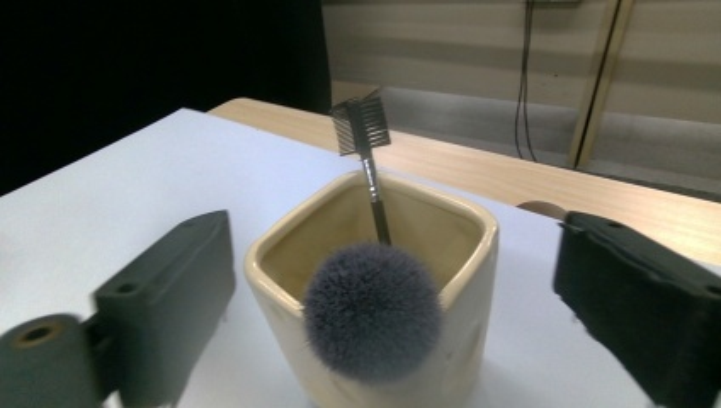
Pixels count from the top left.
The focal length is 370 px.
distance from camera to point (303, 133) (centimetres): 50.6
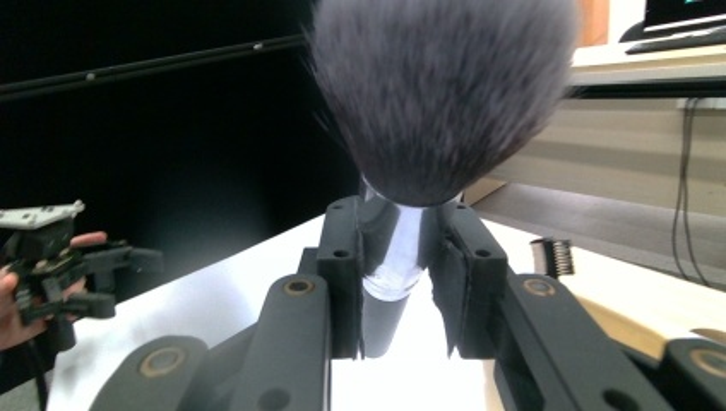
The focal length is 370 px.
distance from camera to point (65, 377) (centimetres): 41.7
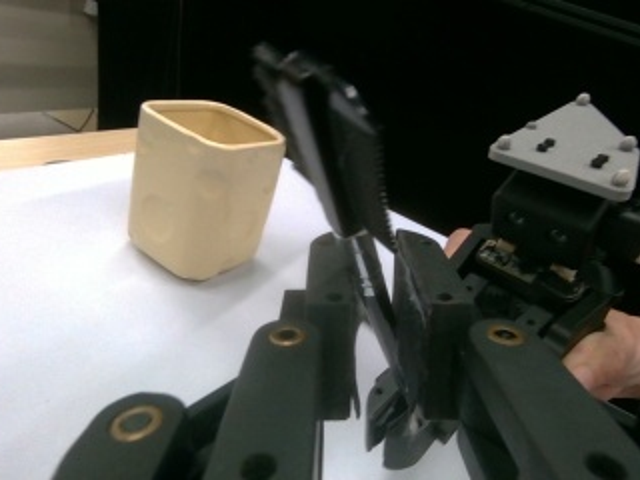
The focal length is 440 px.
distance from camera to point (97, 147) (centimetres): 50.1
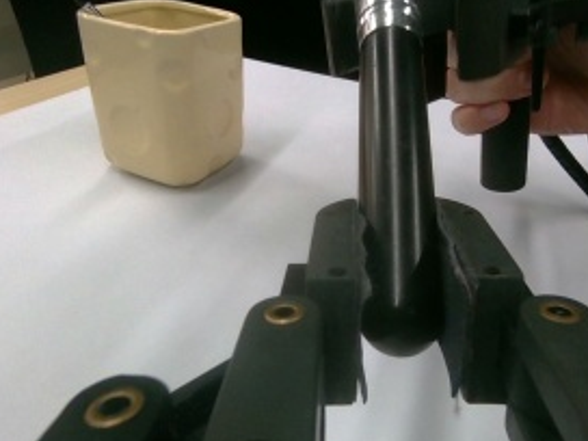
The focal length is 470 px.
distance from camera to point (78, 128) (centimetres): 41.0
